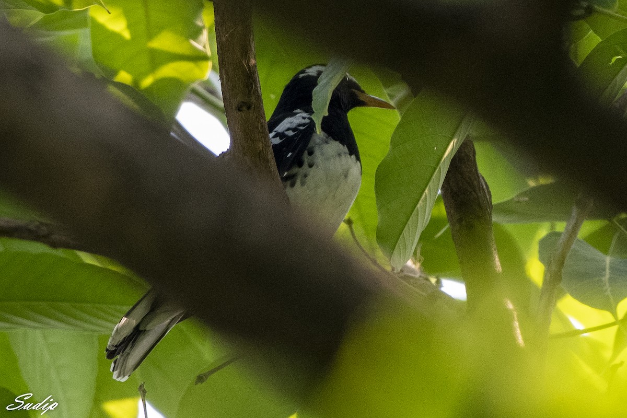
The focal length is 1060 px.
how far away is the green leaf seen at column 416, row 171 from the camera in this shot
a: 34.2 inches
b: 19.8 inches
b
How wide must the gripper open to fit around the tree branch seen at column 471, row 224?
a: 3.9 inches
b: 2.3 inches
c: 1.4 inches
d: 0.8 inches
d
